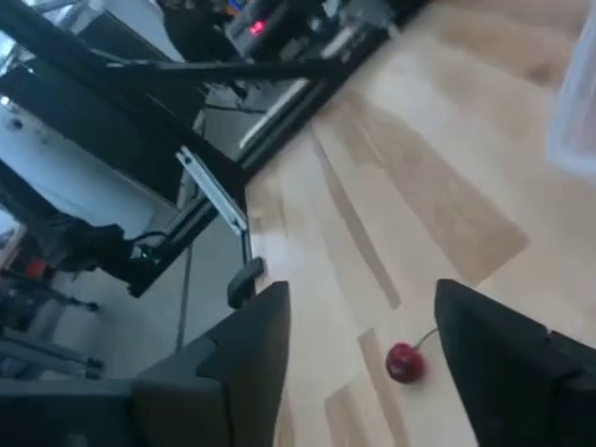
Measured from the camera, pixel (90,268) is 0.675m away.
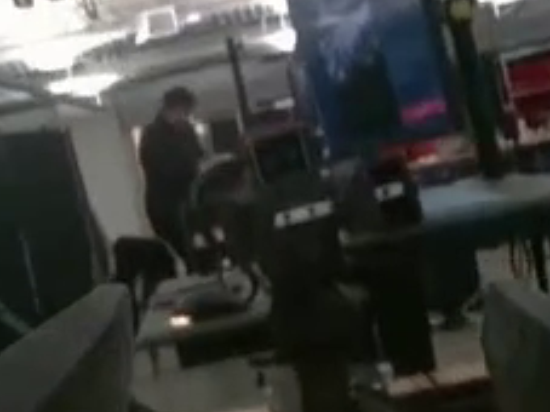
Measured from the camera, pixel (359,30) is 1.312m away.
